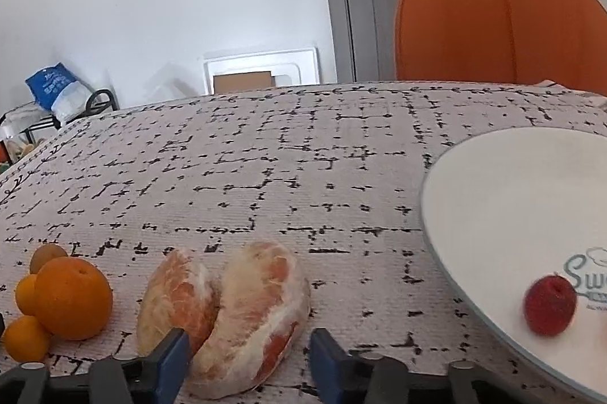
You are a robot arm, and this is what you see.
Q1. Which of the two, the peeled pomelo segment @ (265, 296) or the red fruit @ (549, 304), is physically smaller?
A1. the red fruit

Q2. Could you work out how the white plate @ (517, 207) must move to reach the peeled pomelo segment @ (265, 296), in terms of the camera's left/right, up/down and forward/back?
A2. 14.1 cm to the left; 4.1 cm down; 2.4 cm back

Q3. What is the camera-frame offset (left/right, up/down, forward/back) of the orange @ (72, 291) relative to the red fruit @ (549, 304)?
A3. 19.8 cm to the left; 0.1 cm up; 4.8 cm forward

